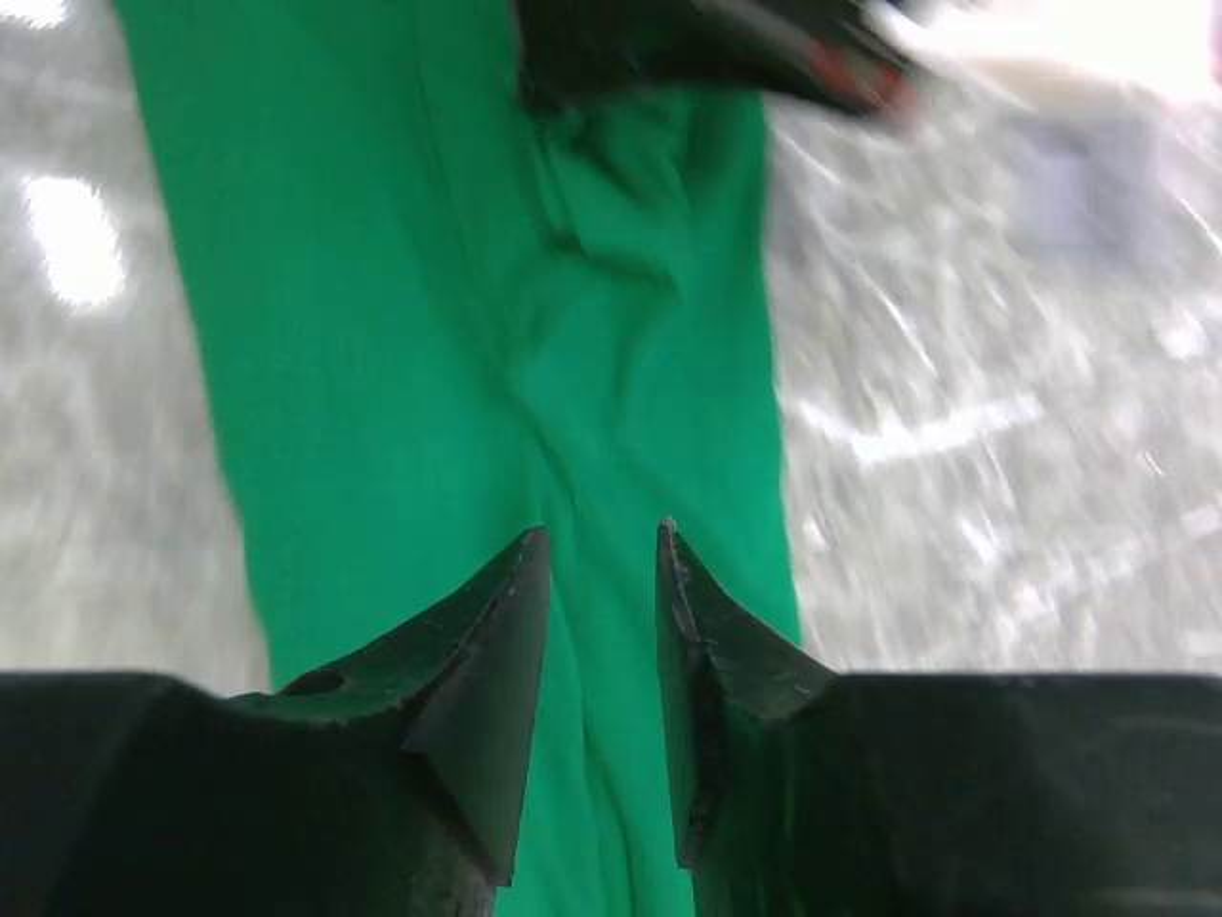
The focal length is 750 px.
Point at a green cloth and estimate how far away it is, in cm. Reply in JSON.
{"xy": [482, 323], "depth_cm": 25.0}
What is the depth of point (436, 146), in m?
0.24
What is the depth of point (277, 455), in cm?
23.5
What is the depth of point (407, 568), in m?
0.25
